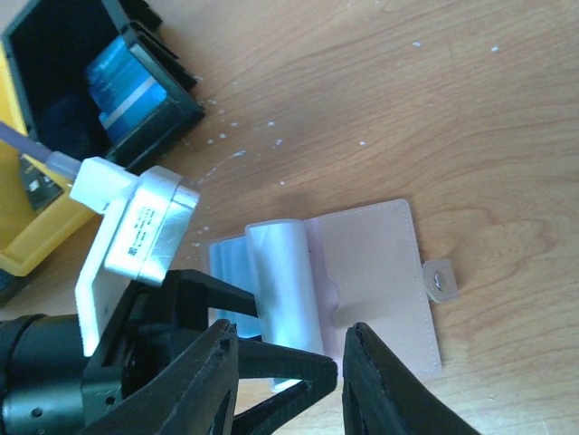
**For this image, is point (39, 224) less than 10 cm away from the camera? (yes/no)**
No.

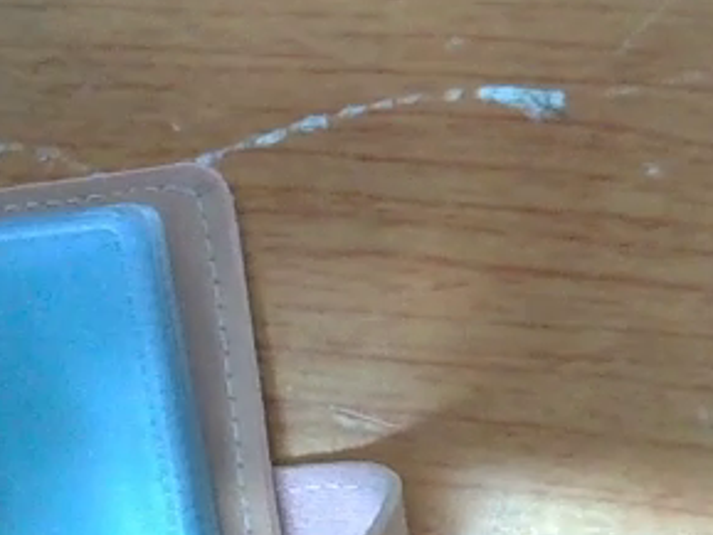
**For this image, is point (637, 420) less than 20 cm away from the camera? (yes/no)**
Yes.

